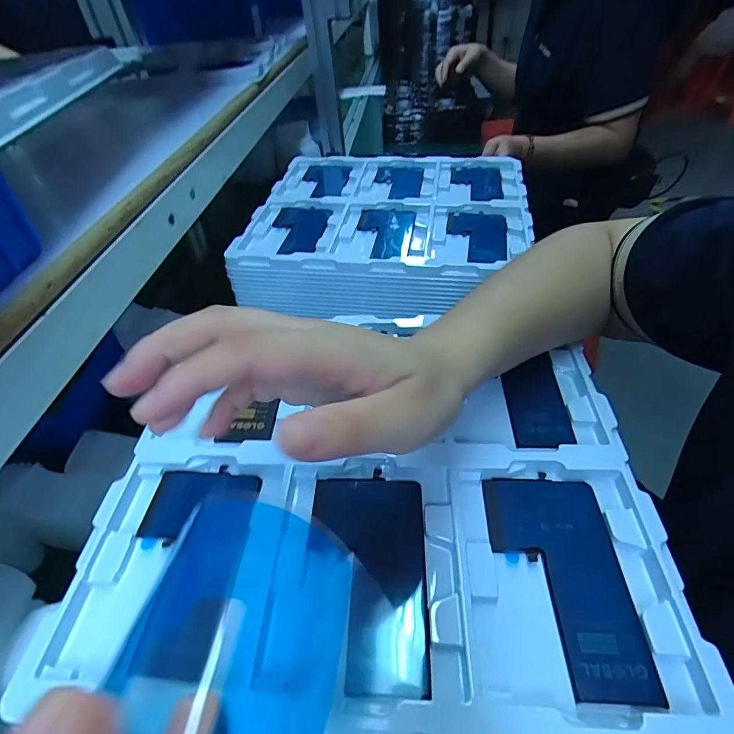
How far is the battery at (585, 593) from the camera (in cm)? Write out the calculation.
Edges: (531, 479), (610, 703)
Real span ≈ 12.6 cm
Apparent span = √((610 − 531)² + (703 − 479)²) = 238 px
Focal length ≈ 440 px
Depth = focal length × real span / apparent span = 440 × 12.6 / 238 = 23.3 cm
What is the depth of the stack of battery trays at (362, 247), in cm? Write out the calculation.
Edges: (233, 241), (534, 241)
Real span ≈ 36.8 cm
Apparent span = 534 − 233 = 301 px
Depth = focal length × real span / apparent span = 440 × 36.8 / 301 = 53.8 cm
